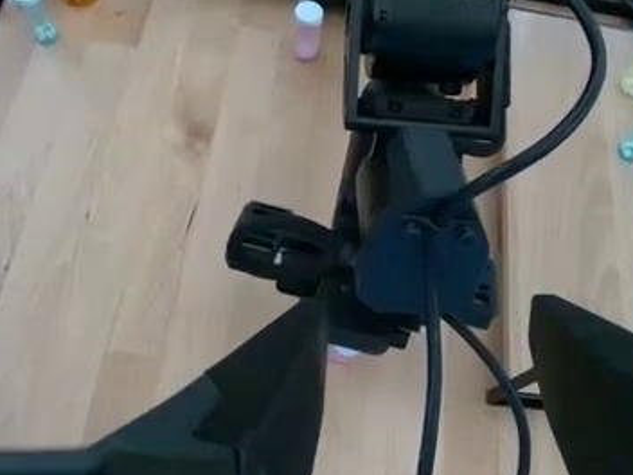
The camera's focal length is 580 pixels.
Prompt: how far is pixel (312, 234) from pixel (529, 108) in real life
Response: 0.309 meters.

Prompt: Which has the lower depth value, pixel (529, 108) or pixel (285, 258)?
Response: Pixel (285, 258).

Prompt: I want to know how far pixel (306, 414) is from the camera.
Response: 0.088 meters.

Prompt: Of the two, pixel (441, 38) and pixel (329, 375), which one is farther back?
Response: Pixel (329, 375).

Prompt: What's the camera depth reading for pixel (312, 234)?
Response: 0.370 meters.

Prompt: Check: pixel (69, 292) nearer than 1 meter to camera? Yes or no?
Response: Yes.

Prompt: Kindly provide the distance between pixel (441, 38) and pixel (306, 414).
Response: 0.223 meters.

